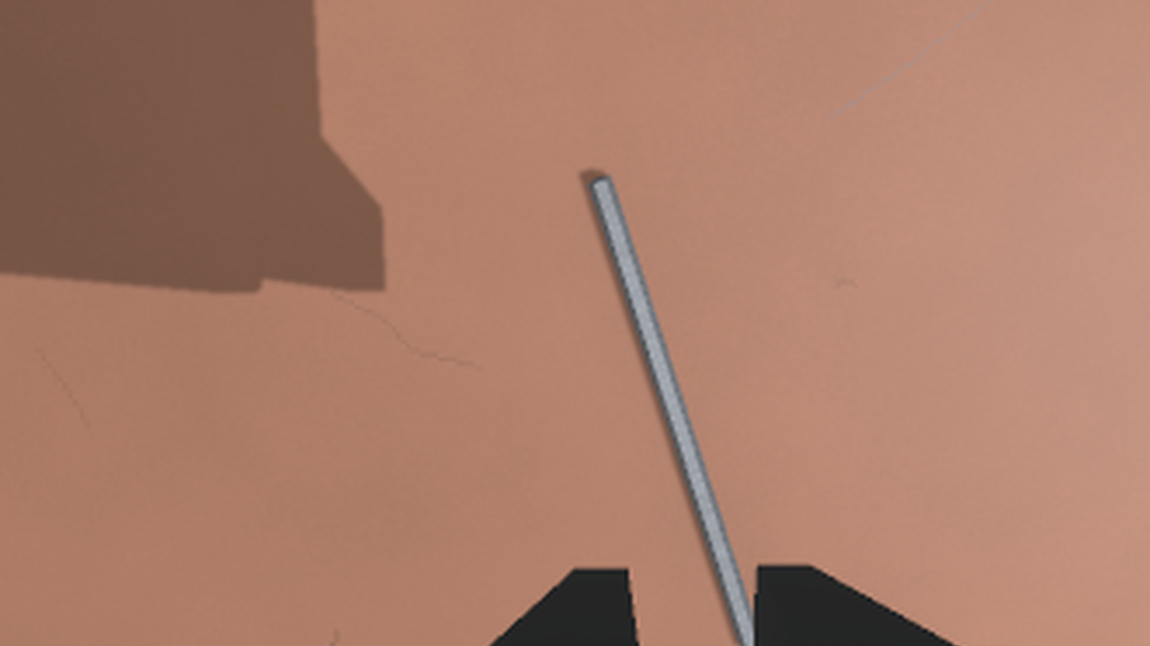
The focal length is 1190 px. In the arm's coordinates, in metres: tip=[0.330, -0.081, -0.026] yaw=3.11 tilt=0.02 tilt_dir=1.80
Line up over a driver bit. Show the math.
Driver bit: pixel (672, 408)
Spot straight below the gripper: (646, 377)
Gap right in the picture ≈ 0.004 m
Gap up in the picture ≈ -0.004 m
Picture right, in the arm's axes = (cos(yaw), sin(yaw)) = (cos(3.11), sin(3.11)) = (-1.000, 0.032)
Picture up, in the arm's axes = (-sin(yaw), cos(yaw)) = (-0.032, -1.000)
Move = gap right × picture right + gap up × picture up = 0.004 × (-1.000, 0.032) + (-0.004) × (-0.032, -1.000) = (-0.004, 0.004) m
Target = tip + move = (0.330, -0.081) + (-0.004, 0.004) = (0.326, -0.077) m
Distance to move = √((-0.004)² + 0.004²) = 0.006 m
Lined up before moving (within 0.02 m)? 0.006 < 0.02, so yes
